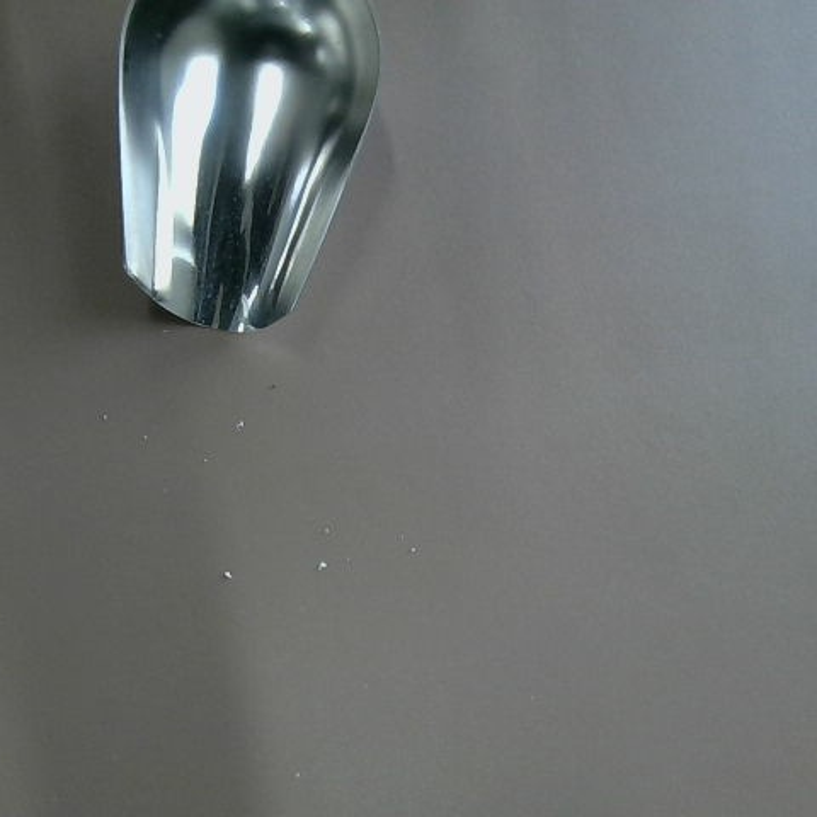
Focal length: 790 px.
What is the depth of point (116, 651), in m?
0.33
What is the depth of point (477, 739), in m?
0.33
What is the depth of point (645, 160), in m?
0.33
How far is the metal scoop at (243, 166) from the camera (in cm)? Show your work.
True span ≈ 9.1 cm
Opposite edges: (118, 166), (353, 166)
Apparent span = 353 - 118 = 235 px
Depth = focal length · true span / apparent span = 790 · 9.1 / 235 = 30.6 cm
